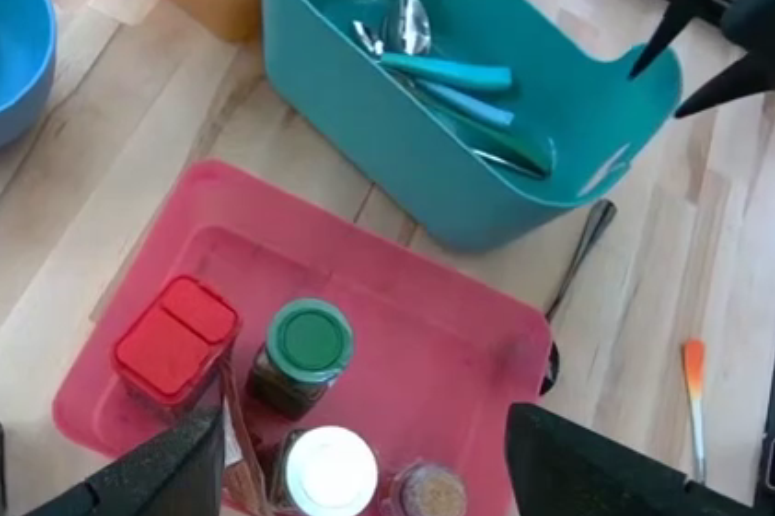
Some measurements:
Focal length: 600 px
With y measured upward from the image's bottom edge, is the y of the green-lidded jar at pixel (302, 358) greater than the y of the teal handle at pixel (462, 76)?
No.
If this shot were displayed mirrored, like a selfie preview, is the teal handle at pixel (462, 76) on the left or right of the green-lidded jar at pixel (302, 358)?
Left.
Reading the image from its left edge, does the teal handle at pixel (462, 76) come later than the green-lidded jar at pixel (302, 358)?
Yes.
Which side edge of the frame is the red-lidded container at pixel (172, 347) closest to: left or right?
Left.
